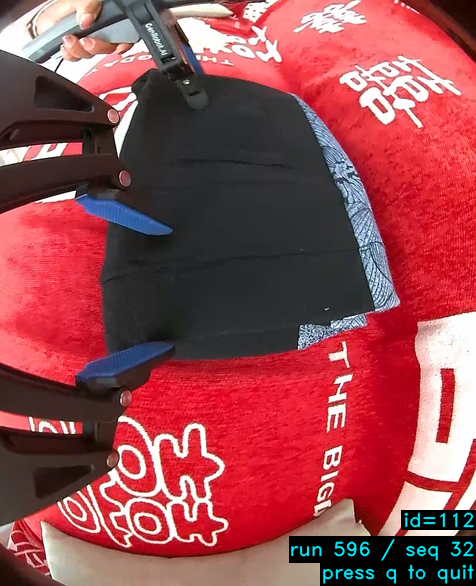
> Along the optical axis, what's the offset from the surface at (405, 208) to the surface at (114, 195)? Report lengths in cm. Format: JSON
{"result_cm": -8.6}
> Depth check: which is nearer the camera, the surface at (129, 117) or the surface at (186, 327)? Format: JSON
{"result": "surface at (186, 327)"}
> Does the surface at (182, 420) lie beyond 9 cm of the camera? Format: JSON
{"result": true}
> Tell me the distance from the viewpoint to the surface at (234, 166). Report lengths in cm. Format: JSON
{"result_cm": 15.0}
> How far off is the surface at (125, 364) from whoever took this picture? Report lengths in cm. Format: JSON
{"result_cm": 7.8}
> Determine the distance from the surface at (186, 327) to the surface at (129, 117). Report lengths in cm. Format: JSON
{"result_cm": 28.1}
